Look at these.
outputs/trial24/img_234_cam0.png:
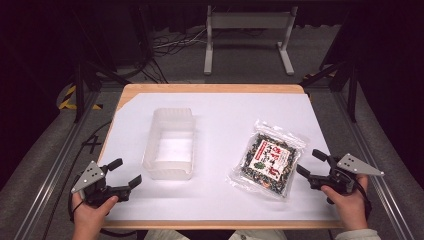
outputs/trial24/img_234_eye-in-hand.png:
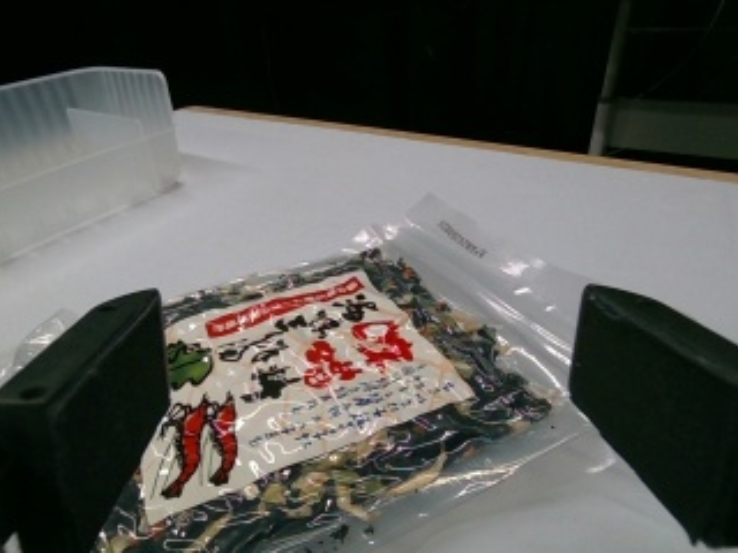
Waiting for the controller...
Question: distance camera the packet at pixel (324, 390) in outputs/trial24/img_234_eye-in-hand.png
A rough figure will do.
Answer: Roughly 189 millimeters.

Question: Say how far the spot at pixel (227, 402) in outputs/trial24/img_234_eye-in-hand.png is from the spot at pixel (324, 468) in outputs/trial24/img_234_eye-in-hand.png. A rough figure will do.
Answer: Roughly 48 millimeters.

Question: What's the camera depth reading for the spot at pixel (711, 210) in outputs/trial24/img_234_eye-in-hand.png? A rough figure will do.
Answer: Roughly 335 millimeters.

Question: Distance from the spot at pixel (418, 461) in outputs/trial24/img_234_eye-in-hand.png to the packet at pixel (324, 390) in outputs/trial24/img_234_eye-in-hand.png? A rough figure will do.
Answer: Roughly 44 millimeters.

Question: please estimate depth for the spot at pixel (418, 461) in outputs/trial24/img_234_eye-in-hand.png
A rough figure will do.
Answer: Roughly 166 millimeters.

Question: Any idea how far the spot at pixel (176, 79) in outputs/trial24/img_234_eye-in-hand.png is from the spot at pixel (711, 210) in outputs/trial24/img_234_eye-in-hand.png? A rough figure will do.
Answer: Roughly 1507 millimeters.

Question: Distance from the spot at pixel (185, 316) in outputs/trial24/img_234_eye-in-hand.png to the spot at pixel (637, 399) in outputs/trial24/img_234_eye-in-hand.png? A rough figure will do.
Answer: Roughly 199 millimeters.

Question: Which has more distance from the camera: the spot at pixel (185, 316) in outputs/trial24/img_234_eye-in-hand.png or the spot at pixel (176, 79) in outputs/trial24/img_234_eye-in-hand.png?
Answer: The spot at pixel (176, 79) in outputs/trial24/img_234_eye-in-hand.png.

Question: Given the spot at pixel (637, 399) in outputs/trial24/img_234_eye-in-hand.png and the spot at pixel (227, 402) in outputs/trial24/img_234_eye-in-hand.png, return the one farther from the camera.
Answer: The spot at pixel (227, 402) in outputs/trial24/img_234_eye-in-hand.png.

